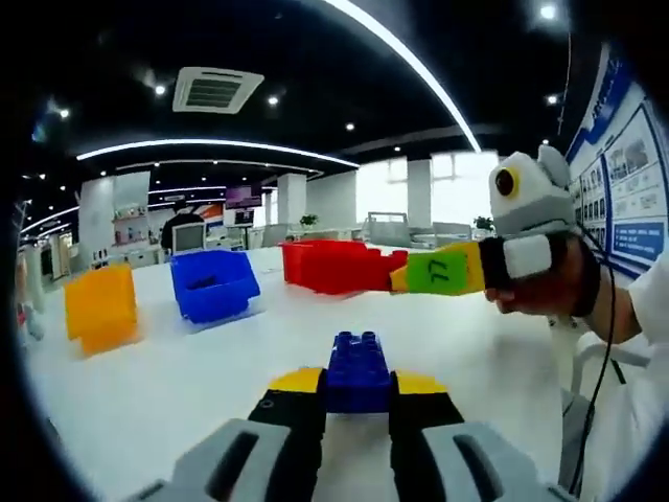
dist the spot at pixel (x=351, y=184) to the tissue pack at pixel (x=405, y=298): Not in the image.
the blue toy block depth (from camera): 0.11 m.
